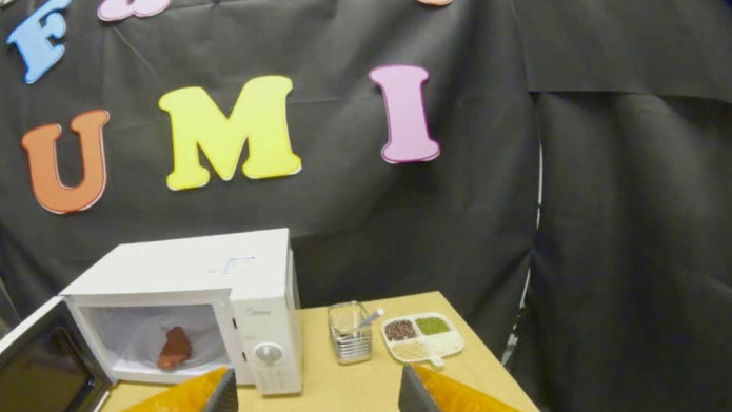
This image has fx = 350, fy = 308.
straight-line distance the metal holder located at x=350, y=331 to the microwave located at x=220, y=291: 10 inches
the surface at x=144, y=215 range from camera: 30 inches
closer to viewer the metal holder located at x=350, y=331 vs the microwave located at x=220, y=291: the microwave
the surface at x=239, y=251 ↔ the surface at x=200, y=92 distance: 21 inches
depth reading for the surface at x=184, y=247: 24 inches
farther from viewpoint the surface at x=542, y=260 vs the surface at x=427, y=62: the surface at x=542, y=260
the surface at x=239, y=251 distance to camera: 23 inches
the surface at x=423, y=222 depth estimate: 38 inches
